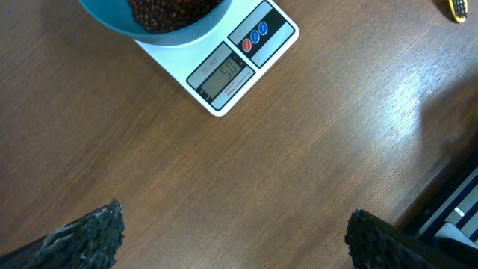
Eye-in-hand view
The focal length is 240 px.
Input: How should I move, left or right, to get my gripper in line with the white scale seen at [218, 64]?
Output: left
